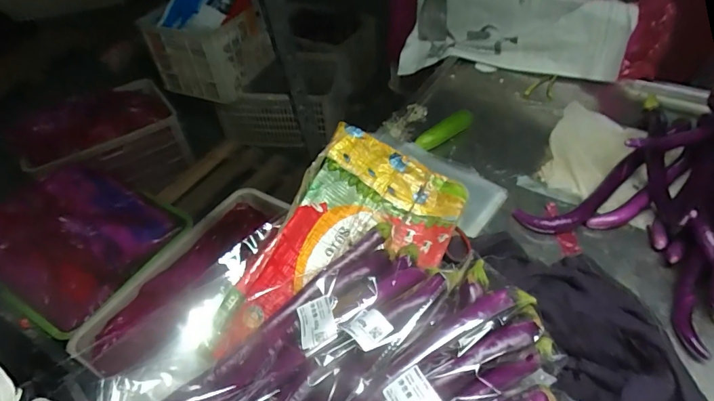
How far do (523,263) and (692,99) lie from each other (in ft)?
1.758

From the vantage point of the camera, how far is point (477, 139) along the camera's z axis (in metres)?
0.745

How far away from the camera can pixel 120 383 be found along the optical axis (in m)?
0.416

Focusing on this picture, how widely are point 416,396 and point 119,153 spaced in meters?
1.600

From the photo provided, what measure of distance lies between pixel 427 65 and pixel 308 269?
0.663m

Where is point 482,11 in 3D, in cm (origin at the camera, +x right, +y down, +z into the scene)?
(27.9, -42.0, 91.9)

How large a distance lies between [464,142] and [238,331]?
1.616 feet

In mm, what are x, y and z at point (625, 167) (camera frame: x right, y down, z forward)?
(421, -52, 650)

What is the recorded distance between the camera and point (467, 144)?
73.9cm

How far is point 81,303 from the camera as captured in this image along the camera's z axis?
3.326ft

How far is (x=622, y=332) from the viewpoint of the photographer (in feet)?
1.482

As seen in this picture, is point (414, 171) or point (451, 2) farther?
point (451, 2)

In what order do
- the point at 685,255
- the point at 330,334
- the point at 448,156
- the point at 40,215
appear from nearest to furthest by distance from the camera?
the point at 330,334 < the point at 685,255 < the point at 448,156 < the point at 40,215

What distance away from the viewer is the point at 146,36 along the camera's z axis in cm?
149.1

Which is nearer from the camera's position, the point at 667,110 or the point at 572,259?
the point at 572,259

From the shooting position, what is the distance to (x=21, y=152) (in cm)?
149.6

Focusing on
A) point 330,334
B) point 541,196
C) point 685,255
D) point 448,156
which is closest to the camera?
point 330,334

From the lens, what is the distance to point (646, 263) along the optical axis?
0.565 metres

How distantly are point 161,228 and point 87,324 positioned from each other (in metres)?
0.279

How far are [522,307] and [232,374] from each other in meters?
0.314

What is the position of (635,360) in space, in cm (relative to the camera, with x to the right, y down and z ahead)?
(29.7, 17.1, 44.3)

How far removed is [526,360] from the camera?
0.399 metres

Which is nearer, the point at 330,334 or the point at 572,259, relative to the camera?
the point at 330,334
